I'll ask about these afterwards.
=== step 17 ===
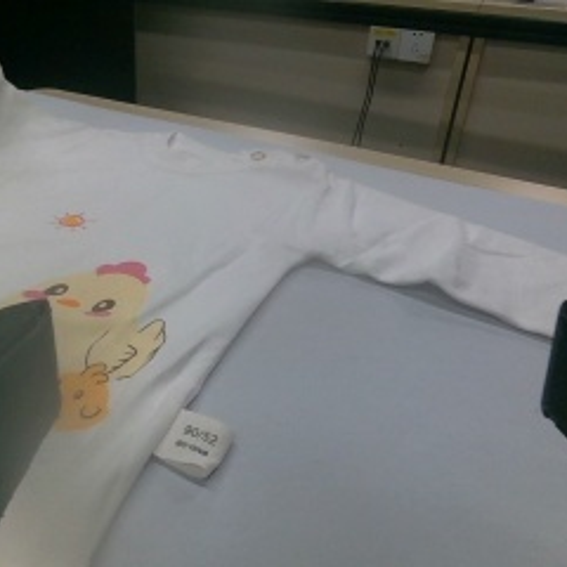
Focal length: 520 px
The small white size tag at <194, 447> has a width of 0.9 in.
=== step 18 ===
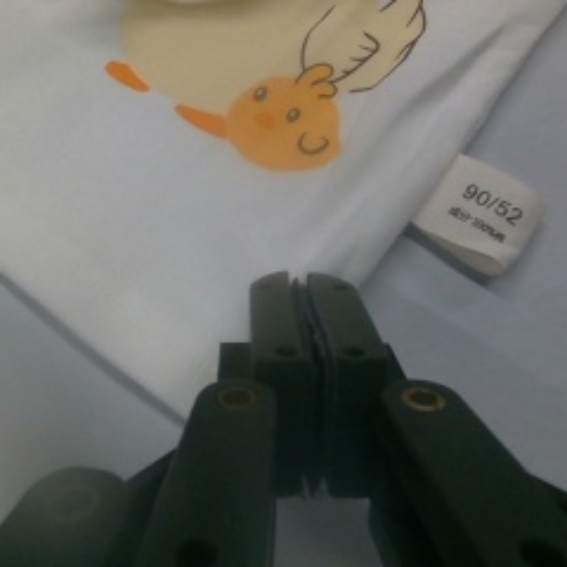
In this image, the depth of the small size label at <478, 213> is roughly 4.5 in.
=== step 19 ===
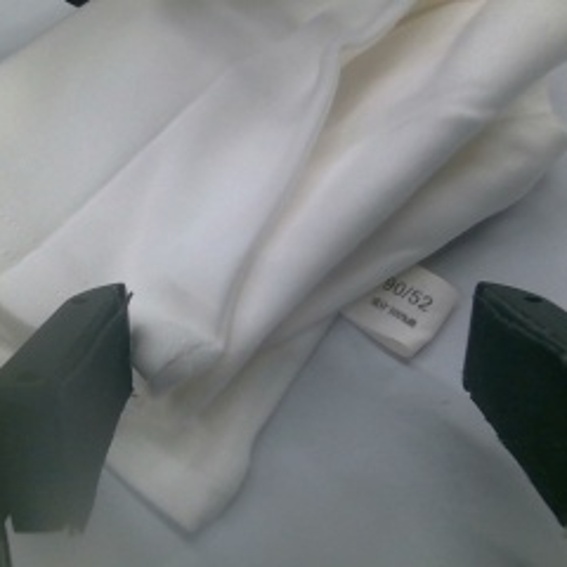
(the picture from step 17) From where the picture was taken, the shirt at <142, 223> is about 12.9 in away.
